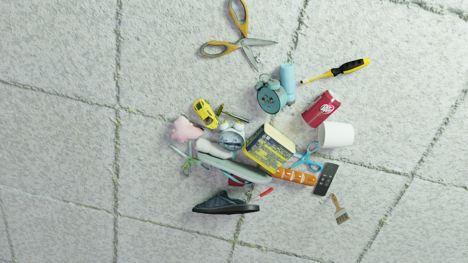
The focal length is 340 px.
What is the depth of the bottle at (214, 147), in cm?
112.2
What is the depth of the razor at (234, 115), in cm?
106.2
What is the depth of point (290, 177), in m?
1.122
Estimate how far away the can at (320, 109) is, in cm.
99.1
